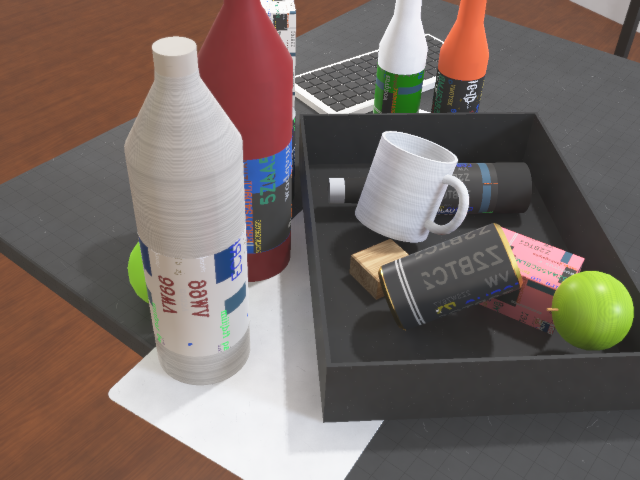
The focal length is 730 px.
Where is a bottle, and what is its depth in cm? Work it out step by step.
Pixel: (190, 220)
Endpoints: (136, 219), (244, 201)
Size in the image = sqrt((244 - 136)^2 + (219 - 201)^2) = 109 px
True size: about 8.4 cm
Distance from the camera = focal length * true size / size in the image = 730 * 8.4 / 109 = 56.3 cm
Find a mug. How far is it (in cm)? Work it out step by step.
Pixel: (409, 188)
Endpoints: (368, 174), (467, 209)
Size in the image = sqrt((467 - 368)^2 + (209 - 174)^2) = 105 px
True size: about 11.0 cm
Distance from the camera = focal length * true size / size in the image = 730 * 11.0 / 105 = 76.5 cm
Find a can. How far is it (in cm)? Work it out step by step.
Pixel: (450, 276)
Endpoints: (386, 300), (512, 253)
Size in the image = sqrt((512 - 386)^2 + (300 - 253)^2) = 134 px
True size: about 12.1 cm
Distance from the camera = focal length * true size / size in the image = 730 * 12.1 / 134 = 65.9 cm
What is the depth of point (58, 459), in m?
1.647
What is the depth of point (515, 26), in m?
1.304
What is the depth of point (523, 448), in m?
0.630
